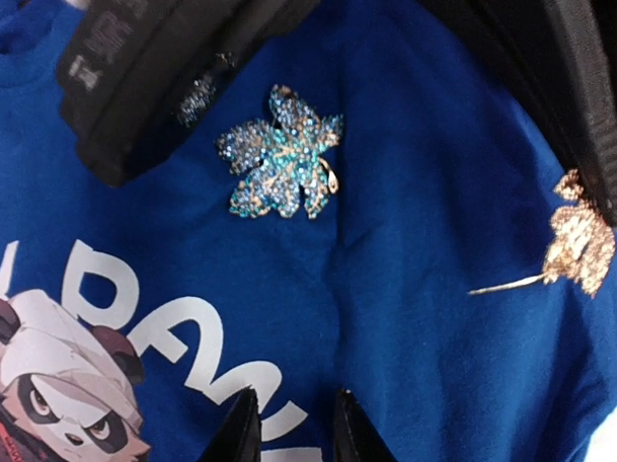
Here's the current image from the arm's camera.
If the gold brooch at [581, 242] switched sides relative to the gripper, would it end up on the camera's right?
no

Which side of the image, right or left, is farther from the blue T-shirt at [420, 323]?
left

